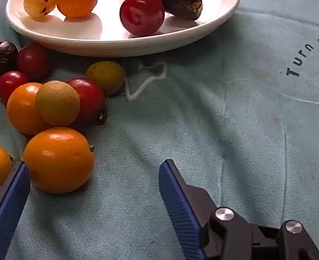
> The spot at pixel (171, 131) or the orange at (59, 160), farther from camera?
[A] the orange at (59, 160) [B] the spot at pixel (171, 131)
B
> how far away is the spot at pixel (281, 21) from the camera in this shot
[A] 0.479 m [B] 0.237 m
B
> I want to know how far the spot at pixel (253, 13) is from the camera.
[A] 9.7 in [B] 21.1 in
A
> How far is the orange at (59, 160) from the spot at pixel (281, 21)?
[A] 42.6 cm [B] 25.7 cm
B
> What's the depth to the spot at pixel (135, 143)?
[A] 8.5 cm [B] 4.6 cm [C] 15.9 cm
C
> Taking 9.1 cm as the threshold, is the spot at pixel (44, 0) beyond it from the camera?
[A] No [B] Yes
B
